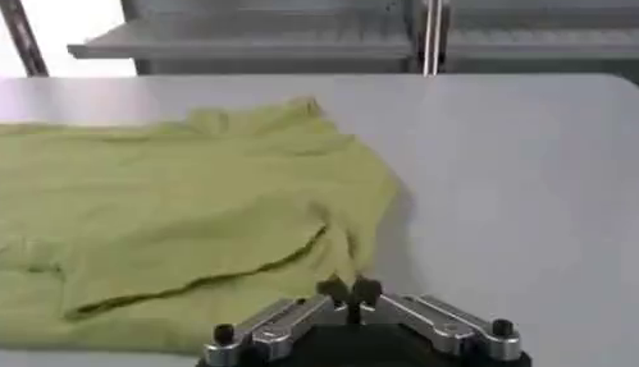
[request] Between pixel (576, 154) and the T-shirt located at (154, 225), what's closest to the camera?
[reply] the T-shirt located at (154, 225)
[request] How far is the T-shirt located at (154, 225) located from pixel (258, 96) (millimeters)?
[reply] around 289 mm
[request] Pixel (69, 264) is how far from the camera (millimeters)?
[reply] around 275 mm
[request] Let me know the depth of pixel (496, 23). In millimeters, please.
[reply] around 1162 mm
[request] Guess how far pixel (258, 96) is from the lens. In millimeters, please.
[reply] around 547 mm
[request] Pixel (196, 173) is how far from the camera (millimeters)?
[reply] around 378 mm
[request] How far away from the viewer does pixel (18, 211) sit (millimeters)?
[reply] around 340 mm
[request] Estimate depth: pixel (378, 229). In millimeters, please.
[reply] around 311 mm
